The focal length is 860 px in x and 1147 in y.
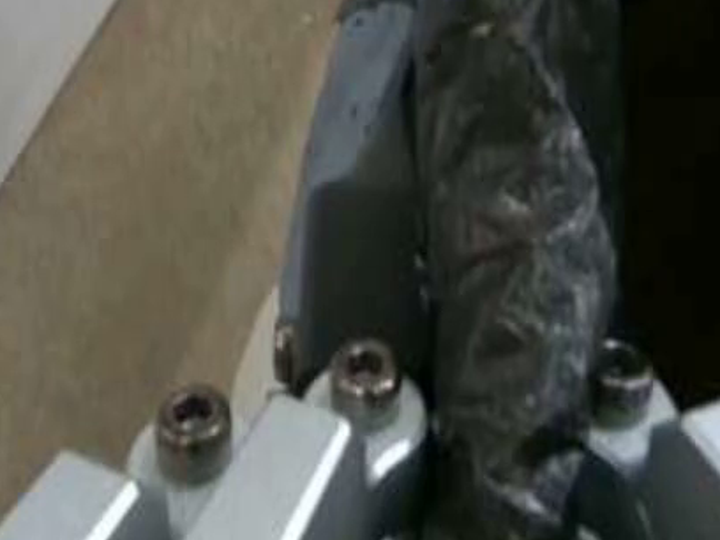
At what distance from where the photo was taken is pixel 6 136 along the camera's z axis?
51.6cm

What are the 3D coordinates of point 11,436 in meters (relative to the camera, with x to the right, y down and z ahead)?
(-0.196, 0.070, 0.494)

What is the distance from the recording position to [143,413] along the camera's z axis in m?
0.514

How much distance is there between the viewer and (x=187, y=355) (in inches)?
20.98

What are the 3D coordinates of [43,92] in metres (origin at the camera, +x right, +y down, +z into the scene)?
(-0.201, -0.085, 0.542)

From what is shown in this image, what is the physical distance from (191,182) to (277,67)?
9.6 centimetres

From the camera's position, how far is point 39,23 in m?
0.504

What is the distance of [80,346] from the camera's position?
0.520 m

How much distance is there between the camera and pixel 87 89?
57.9 centimetres

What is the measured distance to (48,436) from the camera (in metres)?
0.499

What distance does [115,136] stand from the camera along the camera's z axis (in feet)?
1.875

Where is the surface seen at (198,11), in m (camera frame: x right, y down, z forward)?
(-0.118, -0.142, 0.621)

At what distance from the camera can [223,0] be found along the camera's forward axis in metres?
0.628
